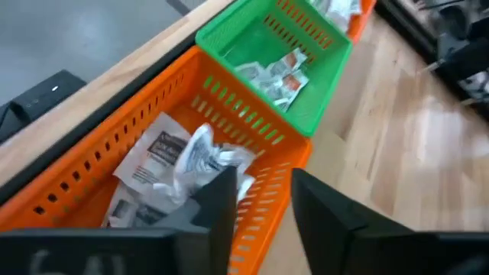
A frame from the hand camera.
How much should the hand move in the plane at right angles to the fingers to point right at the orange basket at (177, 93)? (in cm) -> left: 6.1 centimeters, then up: 2.5 centimeters
